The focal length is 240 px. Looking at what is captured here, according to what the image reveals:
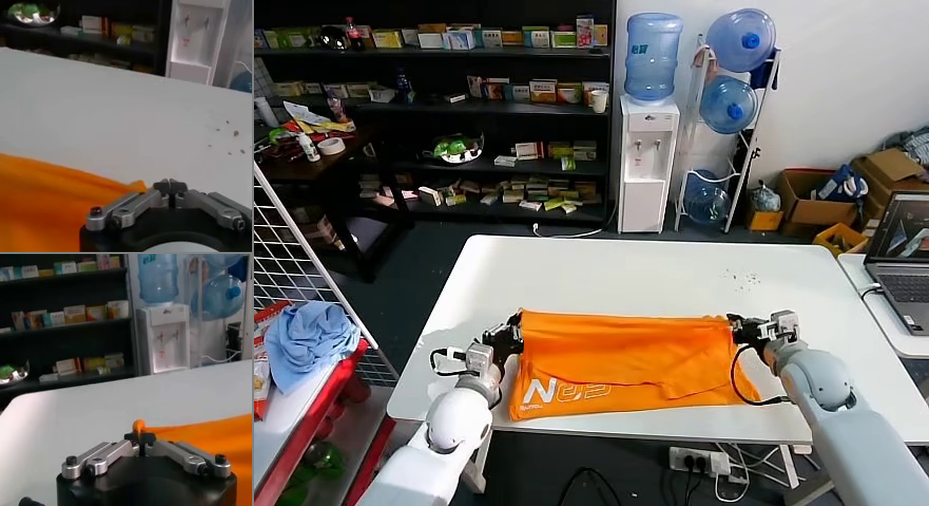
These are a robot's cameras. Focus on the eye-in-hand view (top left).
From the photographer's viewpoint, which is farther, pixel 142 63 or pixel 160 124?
pixel 142 63

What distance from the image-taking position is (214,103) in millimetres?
449

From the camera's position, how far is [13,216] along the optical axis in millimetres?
268

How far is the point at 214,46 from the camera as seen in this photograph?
4.413 ft

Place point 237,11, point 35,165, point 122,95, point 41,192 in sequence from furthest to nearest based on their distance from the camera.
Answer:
point 237,11 → point 122,95 → point 35,165 → point 41,192

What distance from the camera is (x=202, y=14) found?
1.262 m

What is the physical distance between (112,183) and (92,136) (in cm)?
10.2

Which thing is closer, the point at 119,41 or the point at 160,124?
the point at 160,124

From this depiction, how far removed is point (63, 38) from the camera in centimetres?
174.5

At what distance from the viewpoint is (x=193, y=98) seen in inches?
18.16

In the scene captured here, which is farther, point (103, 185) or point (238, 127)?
point (238, 127)

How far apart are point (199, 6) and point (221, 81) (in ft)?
2.376

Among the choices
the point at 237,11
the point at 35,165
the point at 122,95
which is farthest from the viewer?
the point at 237,11

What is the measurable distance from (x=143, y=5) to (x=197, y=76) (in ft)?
2.113

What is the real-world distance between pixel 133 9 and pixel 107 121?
1.544 metres

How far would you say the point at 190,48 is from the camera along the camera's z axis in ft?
4.625

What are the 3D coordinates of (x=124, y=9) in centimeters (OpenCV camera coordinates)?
(-0.9, -82.5, 174.1)

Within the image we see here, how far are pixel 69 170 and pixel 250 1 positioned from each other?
1.446 metres

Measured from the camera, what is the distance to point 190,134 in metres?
0.378

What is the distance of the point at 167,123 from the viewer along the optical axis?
0.401 metres

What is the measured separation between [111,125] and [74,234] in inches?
7.22

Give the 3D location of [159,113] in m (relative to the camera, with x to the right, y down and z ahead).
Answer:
(0.059, -0.021, 0.423)

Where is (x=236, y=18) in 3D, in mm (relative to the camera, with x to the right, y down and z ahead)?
(727, -709, 1521)
